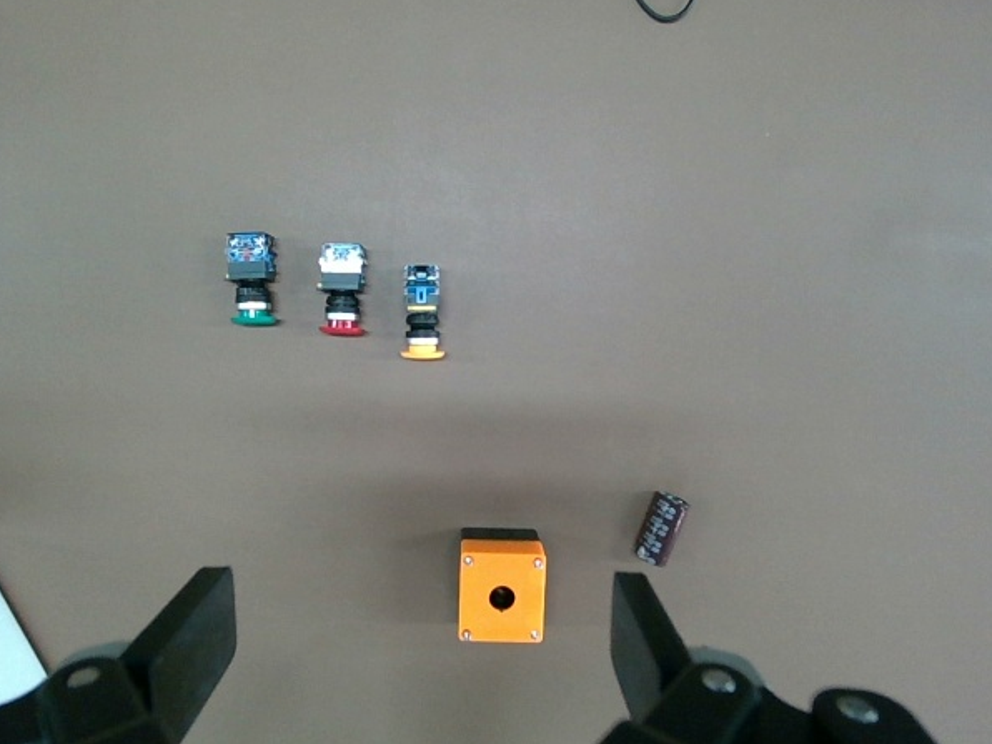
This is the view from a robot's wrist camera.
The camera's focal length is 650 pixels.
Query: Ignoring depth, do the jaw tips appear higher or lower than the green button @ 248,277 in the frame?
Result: Lower.
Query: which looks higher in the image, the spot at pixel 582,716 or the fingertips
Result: The fingertips.
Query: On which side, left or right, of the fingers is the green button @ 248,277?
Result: Left.
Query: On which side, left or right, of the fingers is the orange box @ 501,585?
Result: Right.
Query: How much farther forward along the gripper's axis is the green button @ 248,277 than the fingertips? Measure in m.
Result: 0.397 metres.
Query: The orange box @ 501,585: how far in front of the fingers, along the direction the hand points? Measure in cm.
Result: 35.8 centimetres.
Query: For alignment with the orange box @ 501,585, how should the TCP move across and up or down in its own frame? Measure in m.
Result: 0.039 metres to the right and 0.177 metres down.
